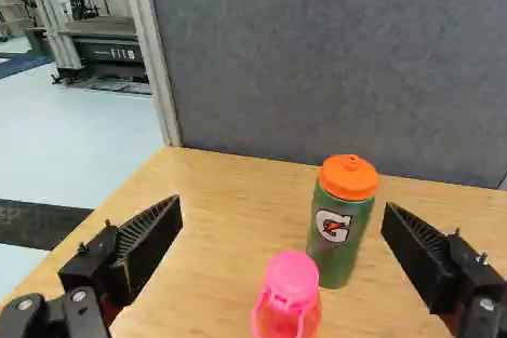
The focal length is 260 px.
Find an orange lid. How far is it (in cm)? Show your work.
Position in the image: (349, 177)
Endpoints: (318, 177), (377, 177)
Span in pixels = 377 - 318 = 59 px
Actual span ≈ 6.9 cm
Depth = focal length · actual span / span in pixels = 260 · 6.9 / 59 = 30.4 cm
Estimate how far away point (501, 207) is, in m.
0.542
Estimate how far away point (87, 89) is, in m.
2.909
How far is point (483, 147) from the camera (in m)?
0.576
